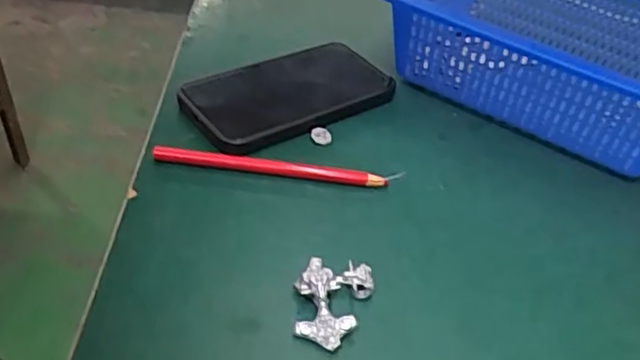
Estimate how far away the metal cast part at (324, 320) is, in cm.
32.7
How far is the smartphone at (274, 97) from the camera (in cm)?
46.1
